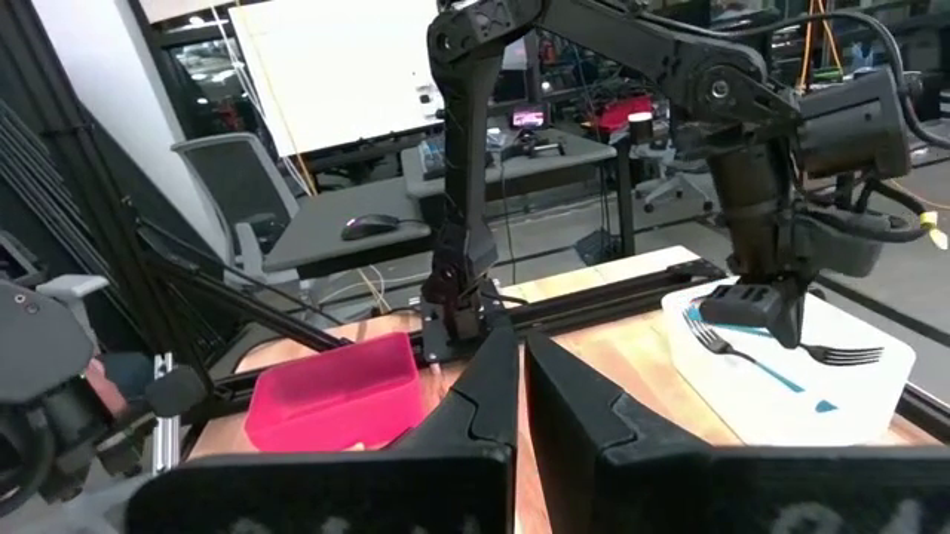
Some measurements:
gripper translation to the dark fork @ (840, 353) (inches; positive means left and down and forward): -12, +7, +11
